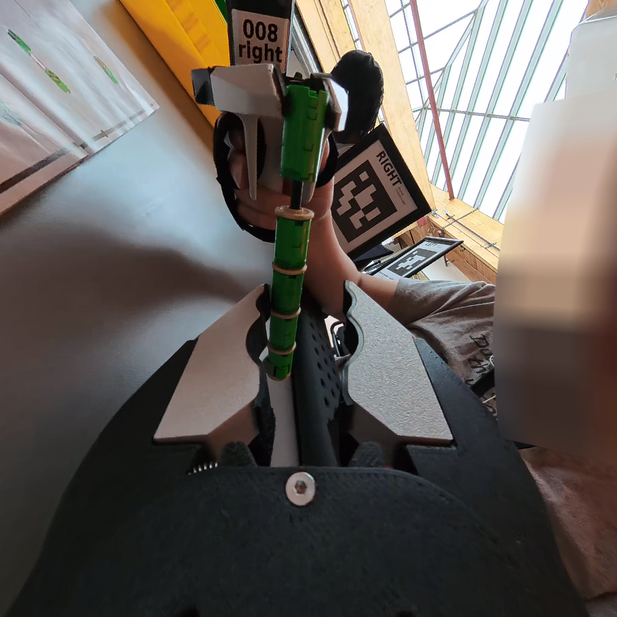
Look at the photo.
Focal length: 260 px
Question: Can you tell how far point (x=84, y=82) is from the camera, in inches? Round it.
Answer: Point (x=84, y=82) sits about 7 inches away.

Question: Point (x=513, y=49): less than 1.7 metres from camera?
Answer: No

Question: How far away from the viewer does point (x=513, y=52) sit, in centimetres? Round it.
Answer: It's about 424 centimetres away.

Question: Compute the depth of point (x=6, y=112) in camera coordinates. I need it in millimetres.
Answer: About 109 millimetres.

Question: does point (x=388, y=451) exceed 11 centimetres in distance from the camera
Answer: No

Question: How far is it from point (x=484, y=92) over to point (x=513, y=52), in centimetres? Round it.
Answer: Around 73 centimetres, point to point.

